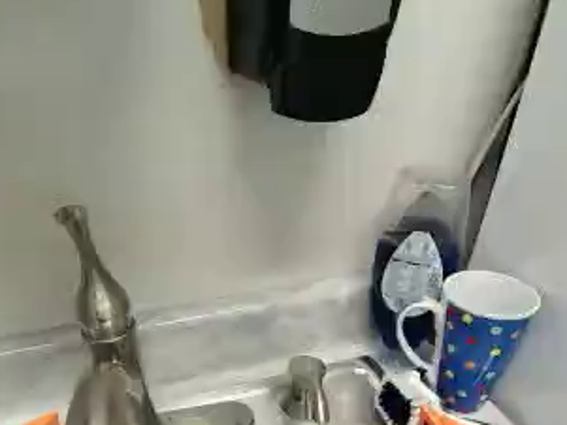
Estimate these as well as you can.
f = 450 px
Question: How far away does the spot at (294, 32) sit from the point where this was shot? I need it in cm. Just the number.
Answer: 35.7

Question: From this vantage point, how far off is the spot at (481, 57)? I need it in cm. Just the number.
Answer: 52.9

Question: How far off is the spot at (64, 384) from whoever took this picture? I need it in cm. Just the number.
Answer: 45.6

